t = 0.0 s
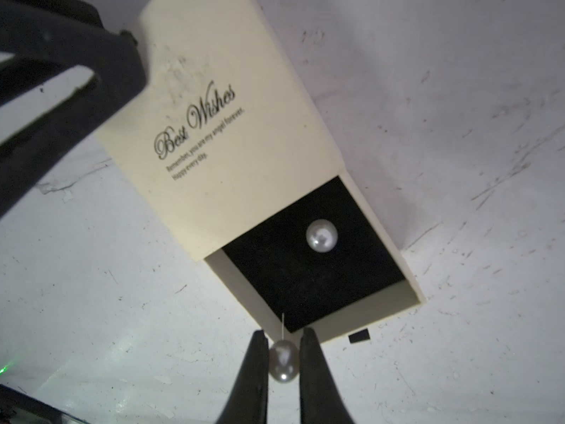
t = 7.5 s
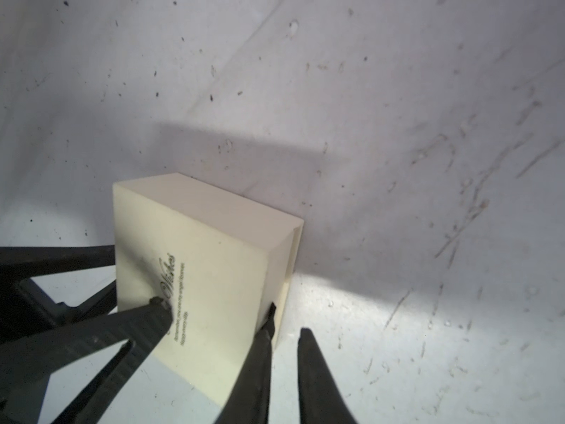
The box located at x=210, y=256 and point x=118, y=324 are 0.044 meters apart.
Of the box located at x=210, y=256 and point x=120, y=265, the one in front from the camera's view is the box located at x=210, y=256.
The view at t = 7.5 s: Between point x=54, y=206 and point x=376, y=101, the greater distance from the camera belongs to point x=54, y=206.
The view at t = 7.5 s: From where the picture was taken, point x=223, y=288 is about 0.092 meters away.
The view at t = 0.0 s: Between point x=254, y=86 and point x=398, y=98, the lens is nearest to point x=254, y=86.
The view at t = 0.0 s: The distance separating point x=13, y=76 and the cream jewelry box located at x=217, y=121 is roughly 0.090 meters.
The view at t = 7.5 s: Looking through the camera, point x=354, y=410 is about 0.126 meters away.
